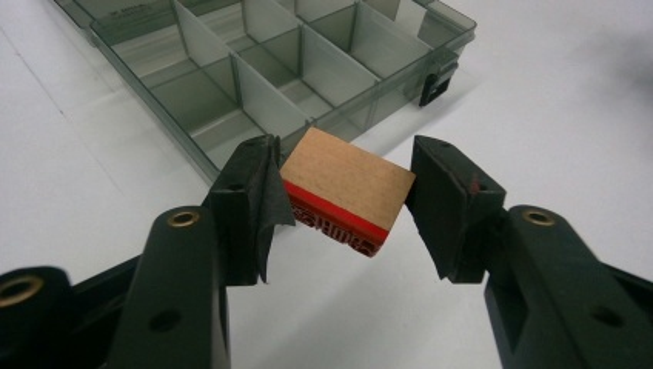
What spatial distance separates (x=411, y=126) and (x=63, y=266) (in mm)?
204

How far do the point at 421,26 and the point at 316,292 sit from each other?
0.672 feet

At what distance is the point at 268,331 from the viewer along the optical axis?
0.14 meters

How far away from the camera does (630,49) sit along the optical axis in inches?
12.05

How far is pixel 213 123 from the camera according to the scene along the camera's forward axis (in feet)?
0.67

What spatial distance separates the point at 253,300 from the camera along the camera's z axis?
15.1 centimetres

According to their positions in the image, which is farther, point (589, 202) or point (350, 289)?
point (589, 202)

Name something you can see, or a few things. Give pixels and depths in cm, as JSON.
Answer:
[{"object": "small wooden stamp block", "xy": [345, 185], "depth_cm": 10.0}]

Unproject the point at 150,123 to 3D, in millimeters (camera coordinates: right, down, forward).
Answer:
(-106, -37, 199)

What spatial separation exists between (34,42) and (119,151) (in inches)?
4.72

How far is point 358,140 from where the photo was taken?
210 millimetres

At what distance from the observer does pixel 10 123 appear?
188 millimetres

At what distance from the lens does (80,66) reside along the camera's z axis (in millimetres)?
218

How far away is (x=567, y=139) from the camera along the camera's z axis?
23.3 centimetres

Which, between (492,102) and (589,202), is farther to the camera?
(492,102)

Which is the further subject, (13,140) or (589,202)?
(589,202)

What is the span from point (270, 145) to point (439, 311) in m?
0.12

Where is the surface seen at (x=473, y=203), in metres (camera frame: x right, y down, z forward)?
(0.033, 0.004, 0.076)
